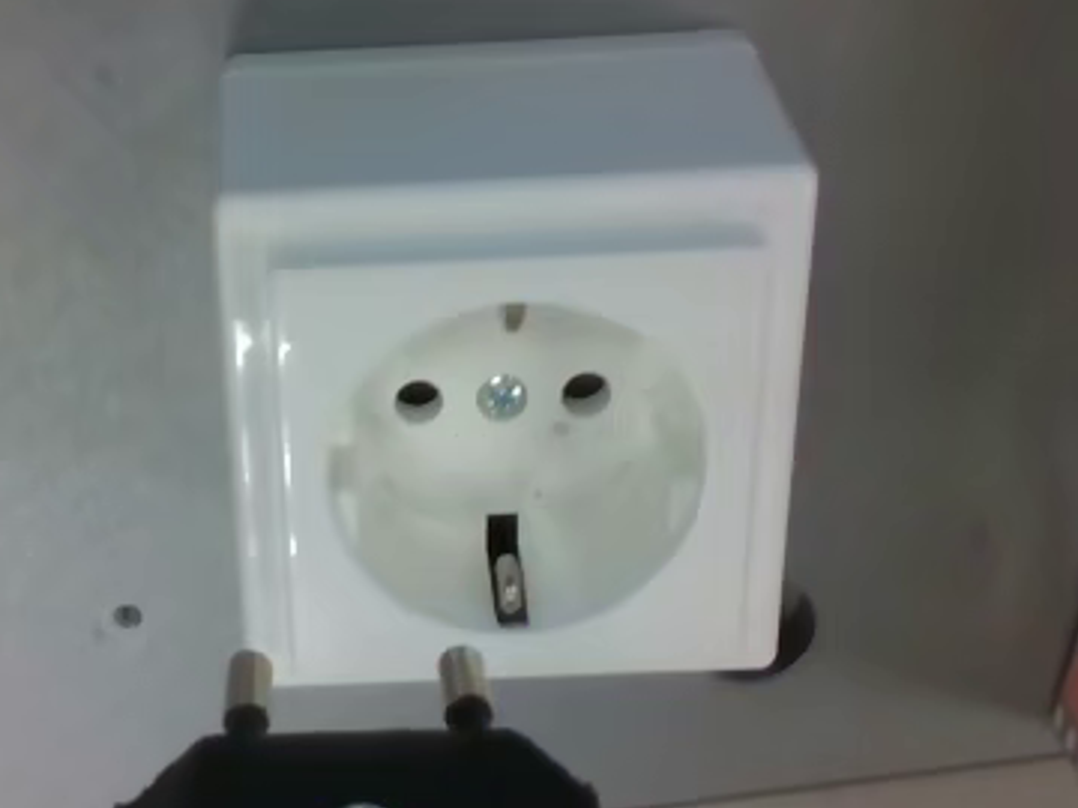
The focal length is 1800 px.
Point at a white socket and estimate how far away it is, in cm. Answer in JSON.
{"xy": [516, 261], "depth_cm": 18.1}
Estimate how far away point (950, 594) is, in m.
0.261
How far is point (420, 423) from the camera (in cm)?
21.0
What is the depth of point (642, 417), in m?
0.204
